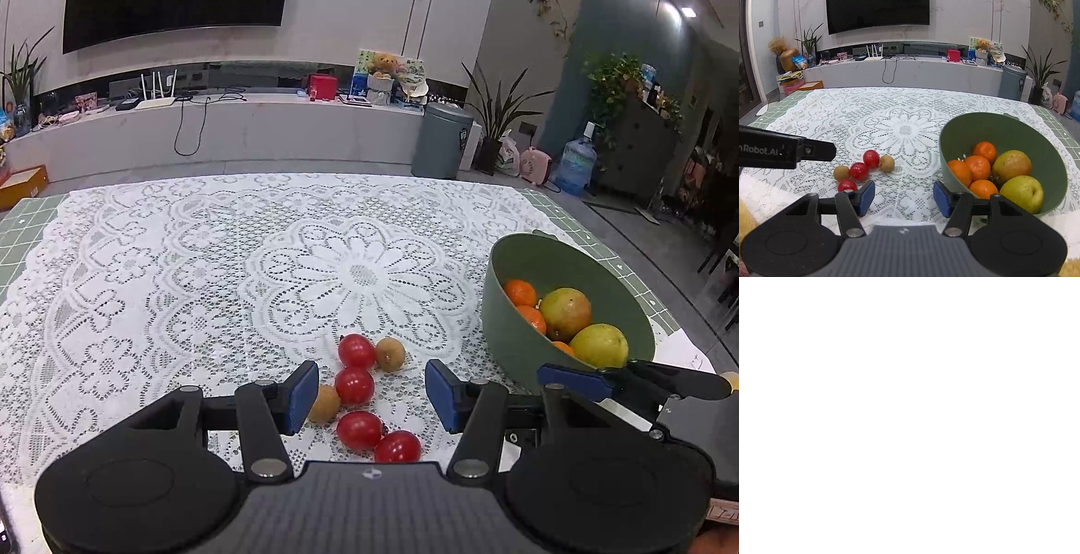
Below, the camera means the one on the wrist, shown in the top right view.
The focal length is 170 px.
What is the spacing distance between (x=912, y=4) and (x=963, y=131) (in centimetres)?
175.6

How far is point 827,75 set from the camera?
178.8 centimetres

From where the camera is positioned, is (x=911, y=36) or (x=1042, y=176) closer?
(x=1042, y=176)

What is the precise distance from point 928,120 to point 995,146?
17.6 centimetres

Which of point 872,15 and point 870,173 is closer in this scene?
point 870,173

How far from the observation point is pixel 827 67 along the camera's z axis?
5.655 feet

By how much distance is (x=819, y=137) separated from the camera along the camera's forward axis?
0.352 metres

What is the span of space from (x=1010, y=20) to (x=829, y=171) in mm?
2160

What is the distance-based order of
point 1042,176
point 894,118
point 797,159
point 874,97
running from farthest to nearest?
1. point 874,97
2. point 894,118
3. point 1042,176
4. point 797,159

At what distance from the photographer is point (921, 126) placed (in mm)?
382

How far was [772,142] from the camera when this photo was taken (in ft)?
0.235

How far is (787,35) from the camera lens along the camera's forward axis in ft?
5.426

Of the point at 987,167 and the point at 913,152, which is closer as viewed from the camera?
the point at 987,167

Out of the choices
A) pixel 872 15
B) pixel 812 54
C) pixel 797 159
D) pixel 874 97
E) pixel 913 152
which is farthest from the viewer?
pixel 812 54

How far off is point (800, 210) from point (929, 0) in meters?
1.927

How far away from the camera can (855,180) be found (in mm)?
248

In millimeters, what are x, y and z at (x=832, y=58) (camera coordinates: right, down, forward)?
(-1045, -1112, 1943)

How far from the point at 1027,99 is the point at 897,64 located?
4.949 feet

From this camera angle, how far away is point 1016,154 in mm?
215

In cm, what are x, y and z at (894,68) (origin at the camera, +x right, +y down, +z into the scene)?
(-15.1, -73.3, 165.3)

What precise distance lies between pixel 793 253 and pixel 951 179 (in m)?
0.157

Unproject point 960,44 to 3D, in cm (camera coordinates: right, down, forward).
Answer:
(58.0, -105.7, 162.1)

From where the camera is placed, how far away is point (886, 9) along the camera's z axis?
1400 millimetres
